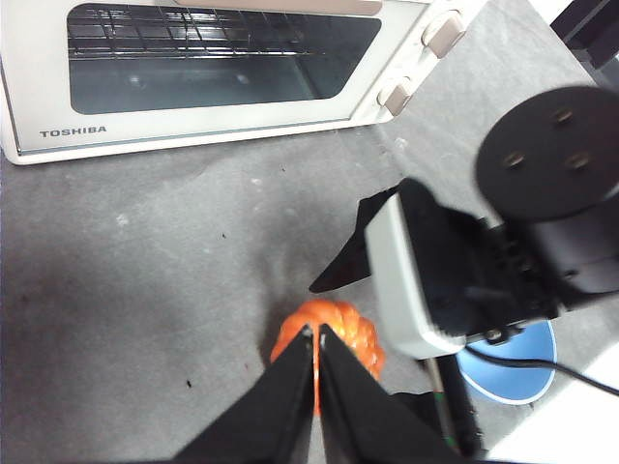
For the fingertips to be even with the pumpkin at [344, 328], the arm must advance 169 mm.
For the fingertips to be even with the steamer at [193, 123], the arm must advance 260 mm.
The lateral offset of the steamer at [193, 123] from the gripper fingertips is 101 mm left.
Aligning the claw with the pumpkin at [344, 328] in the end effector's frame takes 19 mm right and 105 mm down.
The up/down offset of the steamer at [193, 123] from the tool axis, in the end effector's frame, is 29 mm up.
